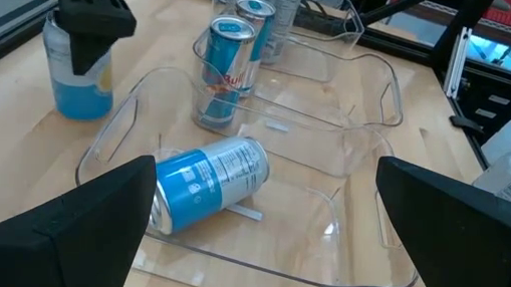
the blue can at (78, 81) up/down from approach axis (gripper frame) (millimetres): down by 31
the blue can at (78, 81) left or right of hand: left
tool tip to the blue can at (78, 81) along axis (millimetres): 244
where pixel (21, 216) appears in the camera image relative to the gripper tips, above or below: below
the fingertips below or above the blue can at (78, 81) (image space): below
